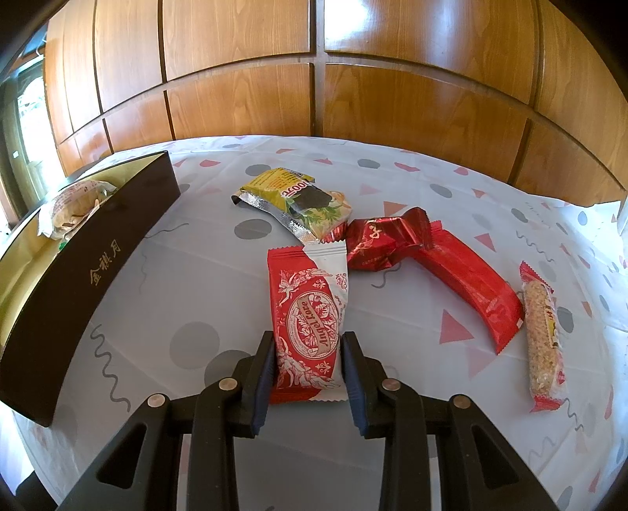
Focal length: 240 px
Relative to the camera, the red-and-white packet @ (308, 277) sits at a depth of 13.0 centimeters.
In reality, the red-and-white packet @ (308, 277) is 3.4 centimeters wide.
